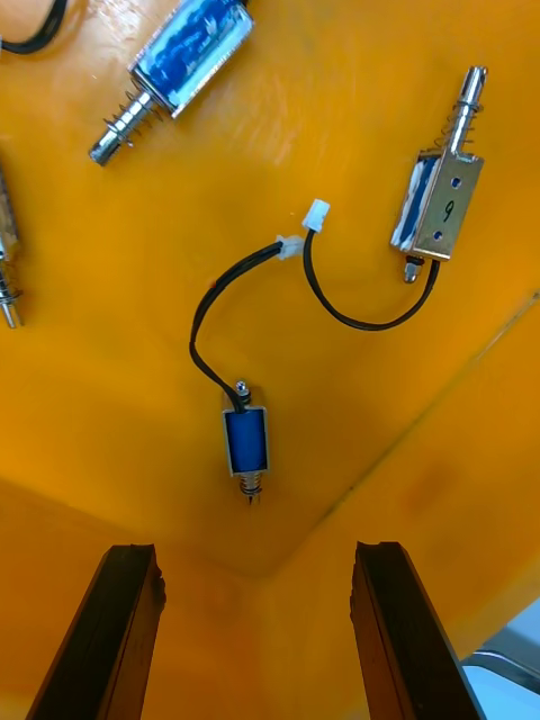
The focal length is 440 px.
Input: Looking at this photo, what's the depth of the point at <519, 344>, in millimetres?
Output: It's 161 millimetres away.
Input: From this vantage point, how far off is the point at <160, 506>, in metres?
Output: The camera is 0.182 metres from the point at <160, 506>.
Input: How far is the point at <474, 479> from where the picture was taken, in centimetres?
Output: 14.9 centimetres.
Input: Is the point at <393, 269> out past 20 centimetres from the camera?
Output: No
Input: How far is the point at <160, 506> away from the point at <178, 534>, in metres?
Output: The distance is about 0.018 metres.
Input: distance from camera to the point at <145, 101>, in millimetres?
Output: Approximately 113 millimetres.
